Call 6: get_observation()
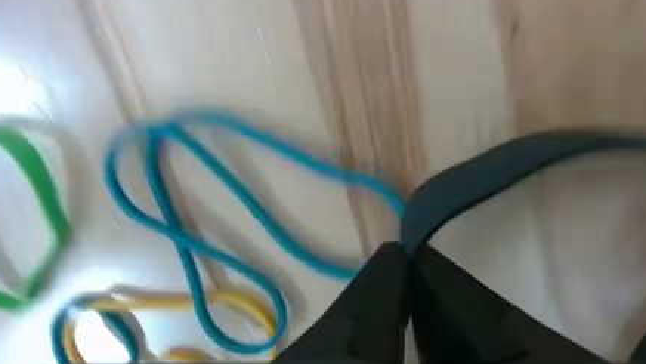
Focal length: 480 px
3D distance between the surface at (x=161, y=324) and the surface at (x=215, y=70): 9 cm.
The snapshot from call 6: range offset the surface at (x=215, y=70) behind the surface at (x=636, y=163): 2 cm.
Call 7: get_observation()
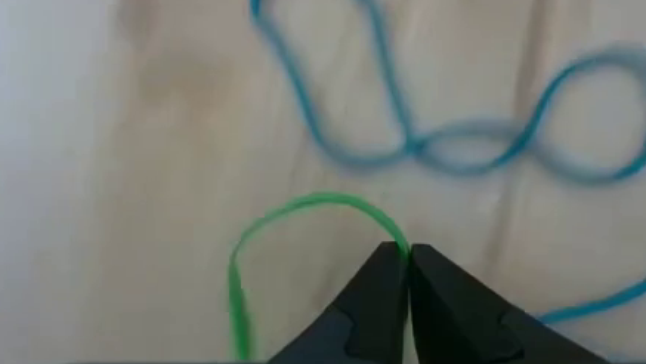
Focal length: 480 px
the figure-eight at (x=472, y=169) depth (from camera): 13 cm.
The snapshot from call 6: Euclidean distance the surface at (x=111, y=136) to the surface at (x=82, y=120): 1 cm.
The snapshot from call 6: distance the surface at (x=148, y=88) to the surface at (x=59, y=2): 3 cm.
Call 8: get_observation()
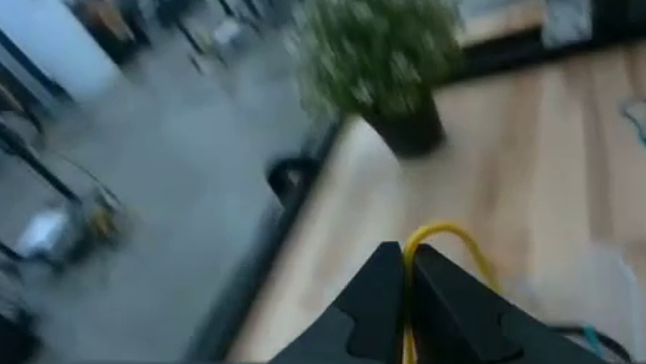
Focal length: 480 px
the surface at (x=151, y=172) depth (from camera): 329 cm.
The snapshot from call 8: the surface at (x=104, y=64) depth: 495 cm.
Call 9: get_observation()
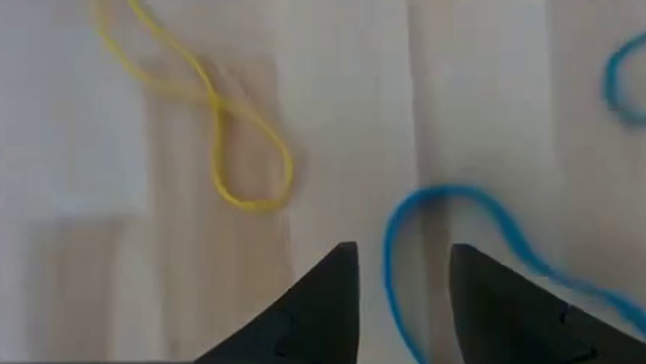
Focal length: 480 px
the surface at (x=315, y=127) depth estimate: 16 cm.
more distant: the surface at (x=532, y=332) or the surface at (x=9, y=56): The surface at (x=9, y=56).
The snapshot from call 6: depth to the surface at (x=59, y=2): 13 cm.
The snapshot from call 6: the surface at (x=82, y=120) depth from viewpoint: 14 cm.
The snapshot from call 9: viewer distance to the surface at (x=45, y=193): 16 cm.
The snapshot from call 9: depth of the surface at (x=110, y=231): 16 cm.
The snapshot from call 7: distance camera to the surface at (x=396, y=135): 13 cm.
